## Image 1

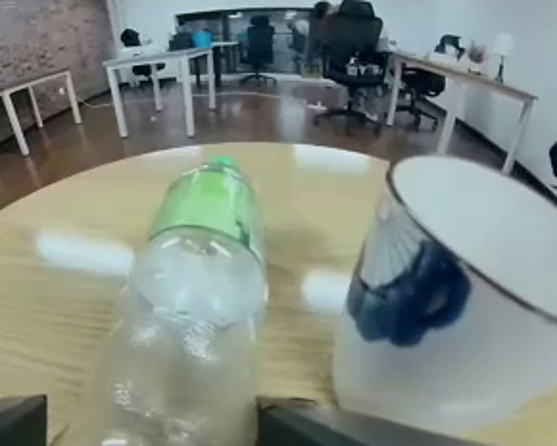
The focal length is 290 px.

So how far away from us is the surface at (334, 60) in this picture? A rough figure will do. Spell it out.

Two hundred eighty-two centimetres

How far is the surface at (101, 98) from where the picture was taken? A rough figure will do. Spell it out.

Four hundred thirty-two centimetres

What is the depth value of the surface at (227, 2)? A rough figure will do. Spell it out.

Four hundred sixty-six centimetres

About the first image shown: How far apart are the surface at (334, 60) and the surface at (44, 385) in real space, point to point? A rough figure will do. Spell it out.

Three hundred twenty-six centimetres

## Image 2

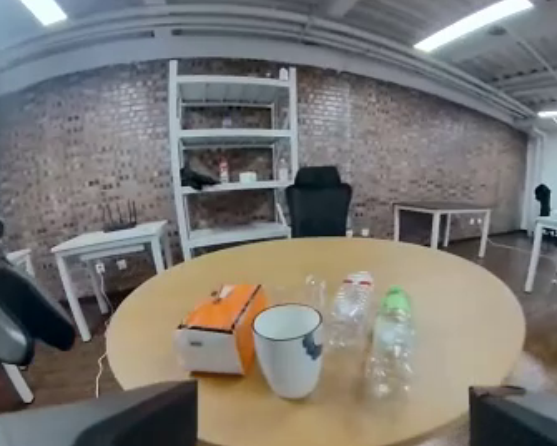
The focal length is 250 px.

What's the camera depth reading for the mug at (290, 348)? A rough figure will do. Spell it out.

Twenty-three centimetres

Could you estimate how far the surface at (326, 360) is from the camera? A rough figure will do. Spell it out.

Thirty-one centimetres

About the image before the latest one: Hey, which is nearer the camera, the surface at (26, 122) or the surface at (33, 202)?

The surface at (33, 202)

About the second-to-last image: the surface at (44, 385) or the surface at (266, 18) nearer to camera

The surface at (44, 385)

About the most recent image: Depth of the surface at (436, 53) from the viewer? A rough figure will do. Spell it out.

Two hundred sixty-four centimetres

